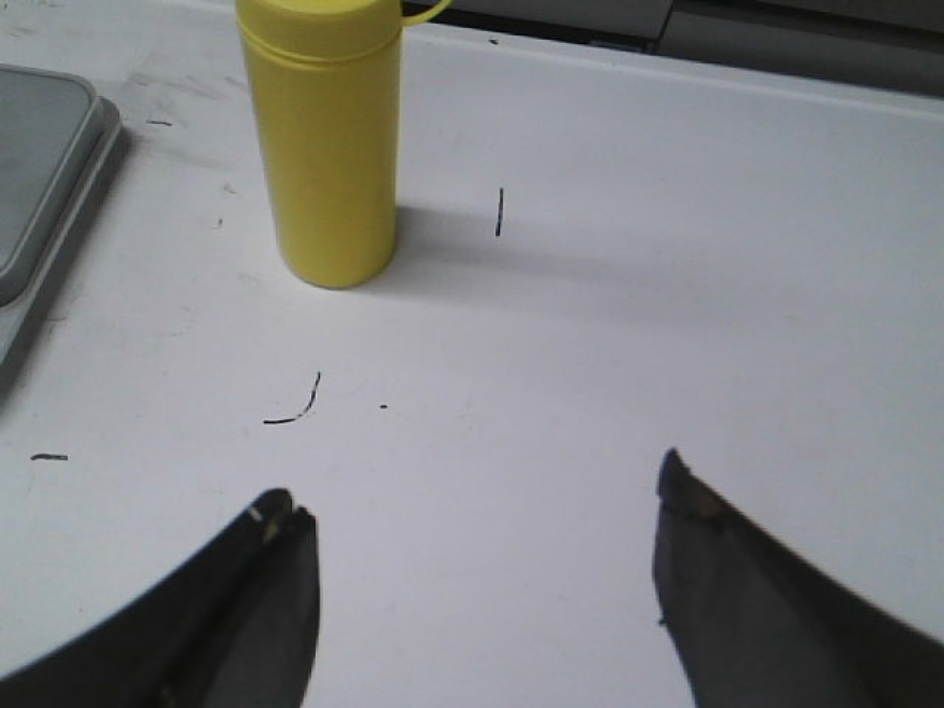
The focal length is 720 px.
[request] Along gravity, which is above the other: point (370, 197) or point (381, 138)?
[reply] Point (381, 138).
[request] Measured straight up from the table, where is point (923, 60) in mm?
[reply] 25 mm.
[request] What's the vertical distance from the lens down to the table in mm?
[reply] 322 mm.
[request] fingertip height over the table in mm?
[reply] 208 mm.
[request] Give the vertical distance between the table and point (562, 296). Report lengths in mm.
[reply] 0 mm.
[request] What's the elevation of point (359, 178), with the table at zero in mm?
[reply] 83 mm.
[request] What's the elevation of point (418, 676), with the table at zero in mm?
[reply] 0 mm.
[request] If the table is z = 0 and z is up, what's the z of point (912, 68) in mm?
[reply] 19 mm.
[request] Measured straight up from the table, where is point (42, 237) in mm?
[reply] 30 mm.
